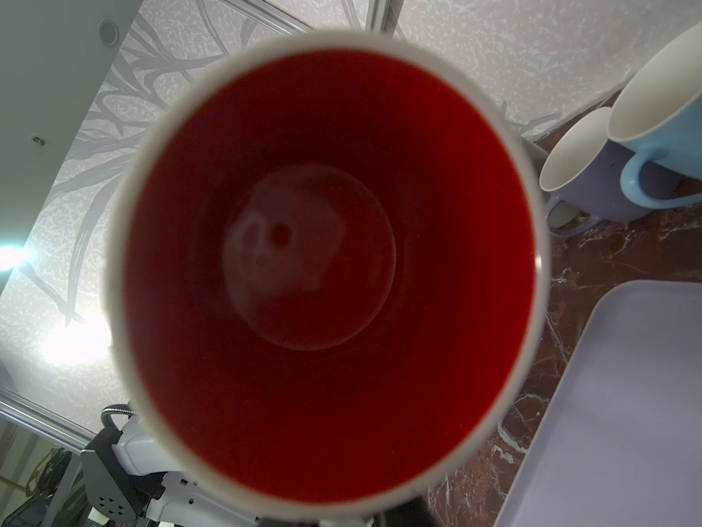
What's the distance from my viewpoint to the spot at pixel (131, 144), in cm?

I'd say 68.4 cm.

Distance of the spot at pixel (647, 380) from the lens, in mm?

That's 243 mm.

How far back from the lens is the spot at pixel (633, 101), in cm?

About 26.1 cm from the camera.

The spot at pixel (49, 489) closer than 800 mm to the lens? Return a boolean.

false

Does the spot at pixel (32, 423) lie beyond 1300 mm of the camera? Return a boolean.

false

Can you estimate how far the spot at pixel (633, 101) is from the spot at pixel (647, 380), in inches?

Around 8.5 in, point to point.

